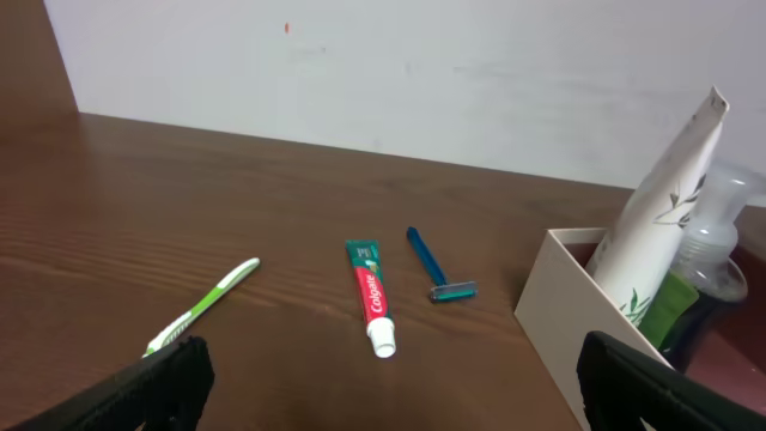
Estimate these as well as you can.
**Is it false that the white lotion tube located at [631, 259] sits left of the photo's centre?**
yes

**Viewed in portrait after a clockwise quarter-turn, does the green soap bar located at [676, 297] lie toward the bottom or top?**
bottom

